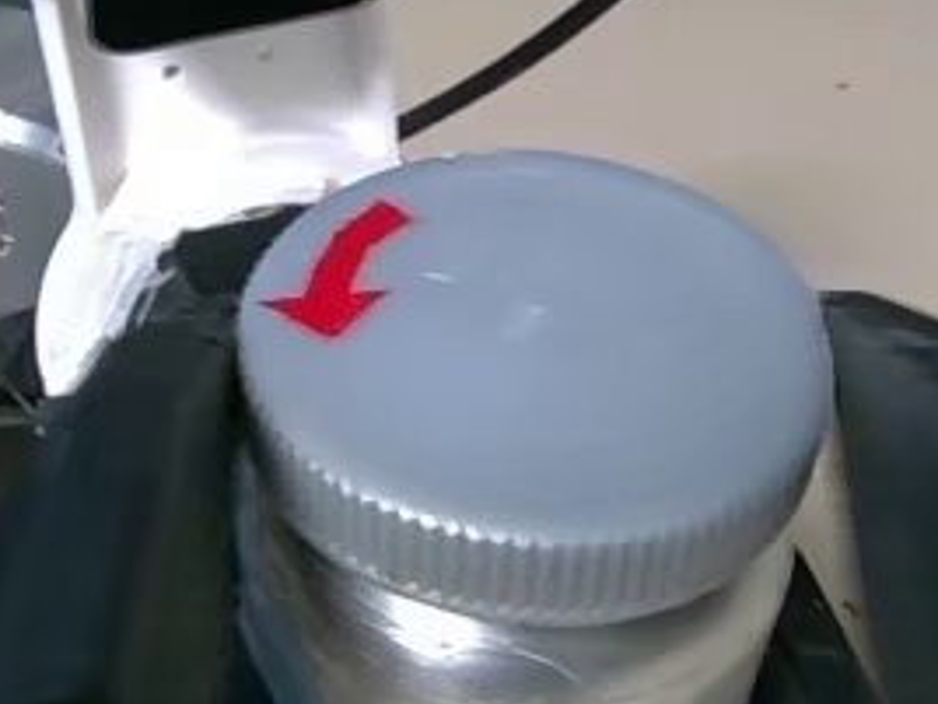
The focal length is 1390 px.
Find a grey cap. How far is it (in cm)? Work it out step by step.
Location: (537, 376)
Edge pixels: (254, 409), (827, 368)
Size in the image = sqrt((827 - 254)**2 + (409 - 368)**2) = 574 px
Actual size ~ 5.0 cm
Distance = focal length * actual size / size in the image = 1390 * 5.0 / 574 = 12.1 cm
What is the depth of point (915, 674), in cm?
9.9
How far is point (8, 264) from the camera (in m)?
0.281
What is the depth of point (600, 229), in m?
0.137
